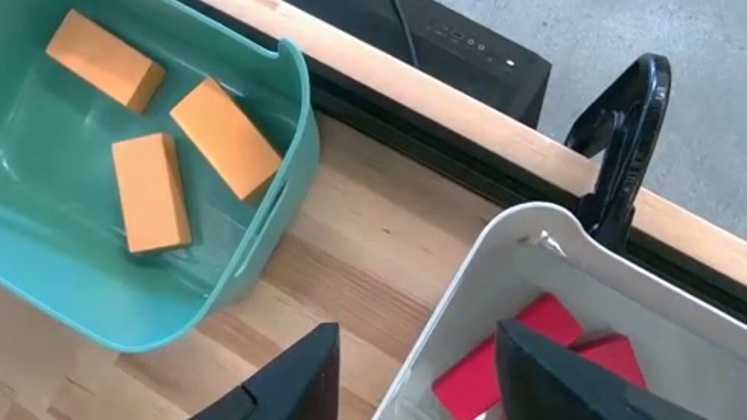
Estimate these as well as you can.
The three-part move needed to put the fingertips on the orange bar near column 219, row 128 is 3.5 in left, 1.2 in up and 6.1 in forward.
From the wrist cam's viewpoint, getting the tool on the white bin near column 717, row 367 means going down.
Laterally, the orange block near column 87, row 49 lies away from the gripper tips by 6.8 in left.
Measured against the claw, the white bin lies right.
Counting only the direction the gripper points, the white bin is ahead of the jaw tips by 4.5 in.
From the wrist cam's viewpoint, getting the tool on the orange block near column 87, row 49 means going up.
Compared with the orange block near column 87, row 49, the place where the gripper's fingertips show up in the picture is lower.
